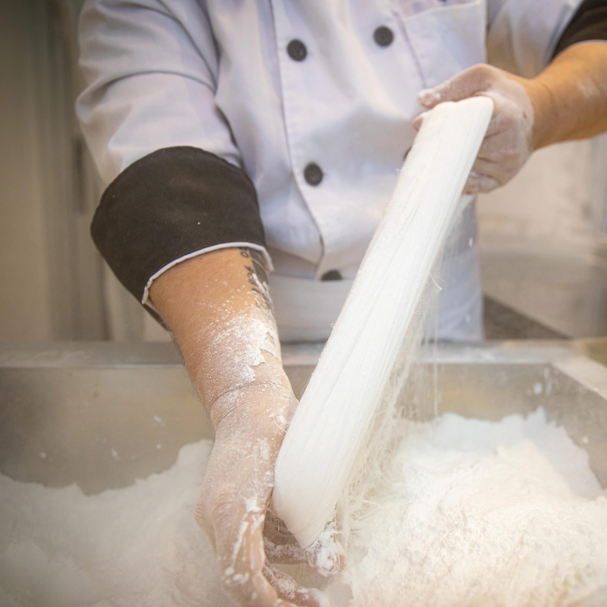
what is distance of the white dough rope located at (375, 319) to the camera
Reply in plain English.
About 19.1 in.
